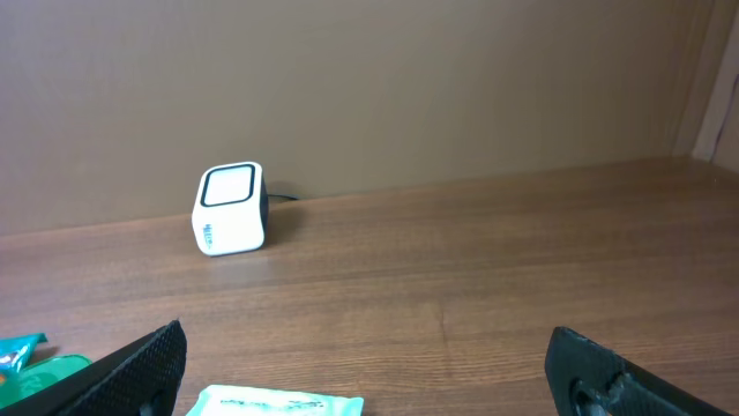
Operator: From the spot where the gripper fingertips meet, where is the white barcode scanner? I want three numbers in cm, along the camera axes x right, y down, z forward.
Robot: (-17.6, -3.8, 39.9)
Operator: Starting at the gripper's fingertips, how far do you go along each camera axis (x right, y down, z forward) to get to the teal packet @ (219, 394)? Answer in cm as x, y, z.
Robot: (-10.7, 10.3, 17.9)
